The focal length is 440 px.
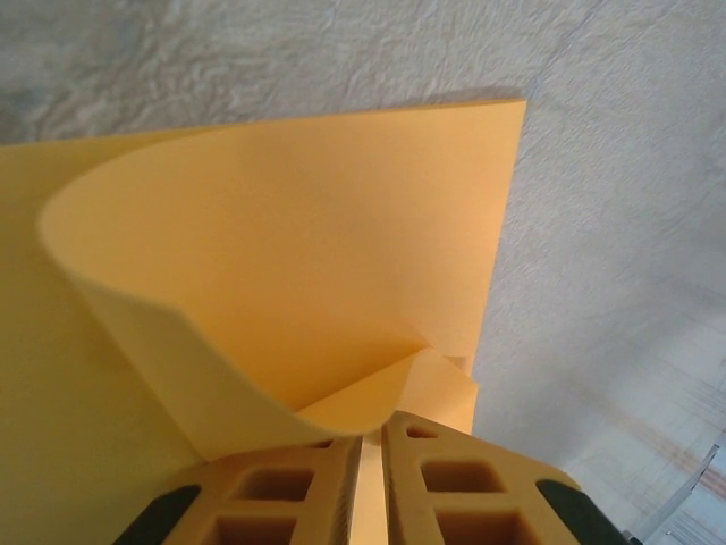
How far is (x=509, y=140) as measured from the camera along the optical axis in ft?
0.260

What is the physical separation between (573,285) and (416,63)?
0.085 m

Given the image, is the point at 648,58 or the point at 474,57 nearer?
the point at 474,57

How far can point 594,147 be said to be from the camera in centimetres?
9.7

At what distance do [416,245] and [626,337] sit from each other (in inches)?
5.19

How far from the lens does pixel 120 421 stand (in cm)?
5.9

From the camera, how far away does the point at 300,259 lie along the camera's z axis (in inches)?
2.60

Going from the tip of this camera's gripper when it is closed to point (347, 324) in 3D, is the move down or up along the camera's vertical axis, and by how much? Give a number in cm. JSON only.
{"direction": "up", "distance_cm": 2.5}

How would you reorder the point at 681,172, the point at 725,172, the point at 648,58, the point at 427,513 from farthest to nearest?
1. the point at 725,172
2. the point at 681,172
3. the point at 648,58
4. the point at 427,513

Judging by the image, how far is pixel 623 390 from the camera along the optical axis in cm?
19.6

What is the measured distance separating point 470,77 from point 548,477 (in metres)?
0.061

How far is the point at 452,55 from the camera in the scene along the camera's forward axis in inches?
2.57

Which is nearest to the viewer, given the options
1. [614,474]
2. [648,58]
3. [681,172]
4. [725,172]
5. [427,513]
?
[427,513]

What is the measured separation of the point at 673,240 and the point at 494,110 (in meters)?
0.116

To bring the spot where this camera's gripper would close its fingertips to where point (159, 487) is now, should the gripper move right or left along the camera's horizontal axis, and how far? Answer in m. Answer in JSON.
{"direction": "left", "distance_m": 0.031}

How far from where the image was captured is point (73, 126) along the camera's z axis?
0.043 metres

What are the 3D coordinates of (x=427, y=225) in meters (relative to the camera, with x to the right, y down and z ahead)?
(0.012, -0.008, 0.077)

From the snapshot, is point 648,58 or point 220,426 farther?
point 648,58

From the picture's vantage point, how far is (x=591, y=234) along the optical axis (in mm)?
114

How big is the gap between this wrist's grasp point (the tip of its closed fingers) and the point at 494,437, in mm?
62

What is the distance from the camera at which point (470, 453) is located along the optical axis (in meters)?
0.071

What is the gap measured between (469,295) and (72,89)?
76 millimetres

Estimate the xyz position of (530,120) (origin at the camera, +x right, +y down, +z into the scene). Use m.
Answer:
(0.032, -0.028, 0.082)

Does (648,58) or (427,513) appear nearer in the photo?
(427,513)

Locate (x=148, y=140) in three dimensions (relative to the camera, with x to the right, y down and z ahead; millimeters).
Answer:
(-23, -14, 47)

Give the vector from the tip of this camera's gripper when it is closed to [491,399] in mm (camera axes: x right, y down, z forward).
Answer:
(36, 2, 29)
